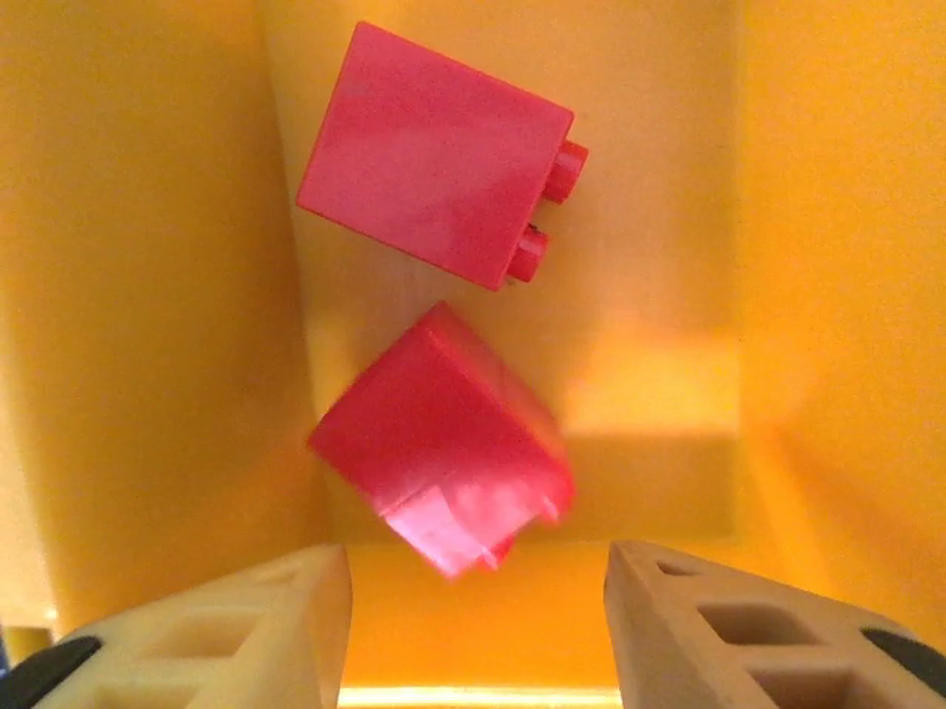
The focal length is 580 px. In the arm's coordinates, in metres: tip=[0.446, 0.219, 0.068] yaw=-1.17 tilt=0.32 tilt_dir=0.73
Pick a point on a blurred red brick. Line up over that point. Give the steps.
Blurred red brick: pixel (441, 460)
Where the gripper would land: (482, 537)
Offset right in the picture ≈ -0.007 m
Offset up in the picture ≈ 0.015 m
Picture right, in the arm's axes = (cos(yaw), sin(yaw)) = (cos(-1.17), sin(-1.17)) = (0.390, -0.921)
Picture up, in the arm's axes = (-sin(yaw), cos(yaw)) = (0.921, 0.390)
Move = offset right × picture right + offset up × picture up = -0.007 × (0.390, -0.921) + 0.015 × (0.921, 0.390) = (0.011, 0.012) m
Target = tip + move = (0.446, 0.219) + (0.011, 0.012) = (0.457, 0.231) m
Distance to move = √(0.011² + 0.012²) = 0.016 m
Lined up to begin with (within 0.02 m)? 0.016 < 0.02, so yes
